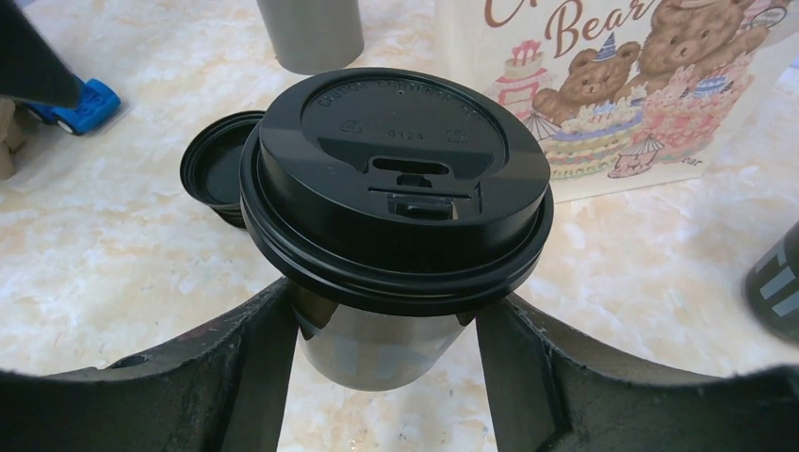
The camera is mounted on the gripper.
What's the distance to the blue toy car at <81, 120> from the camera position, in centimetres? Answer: around 41.2 centimetres
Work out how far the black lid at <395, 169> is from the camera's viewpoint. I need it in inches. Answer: around 4.0 inches
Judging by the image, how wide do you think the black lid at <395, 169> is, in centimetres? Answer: around 8.2 centimetres
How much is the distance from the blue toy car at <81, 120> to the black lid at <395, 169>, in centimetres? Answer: around 46.0 centimetres
